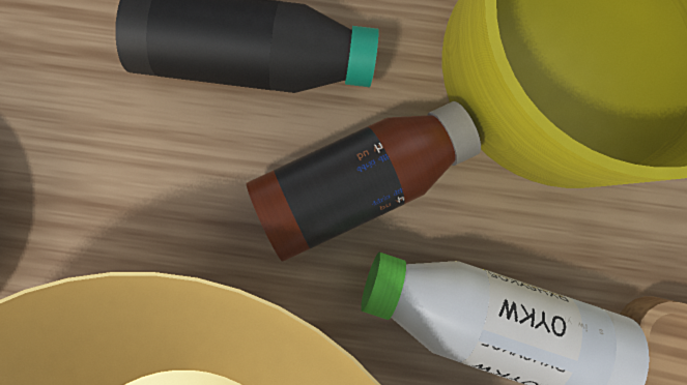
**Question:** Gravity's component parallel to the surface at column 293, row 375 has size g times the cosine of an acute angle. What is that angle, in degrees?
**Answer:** 39

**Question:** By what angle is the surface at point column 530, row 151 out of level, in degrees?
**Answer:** 90

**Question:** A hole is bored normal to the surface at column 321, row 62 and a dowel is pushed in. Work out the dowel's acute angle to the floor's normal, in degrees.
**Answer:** 40

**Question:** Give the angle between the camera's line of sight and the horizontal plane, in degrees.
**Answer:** 86

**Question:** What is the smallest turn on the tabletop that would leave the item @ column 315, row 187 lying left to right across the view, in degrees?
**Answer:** 25

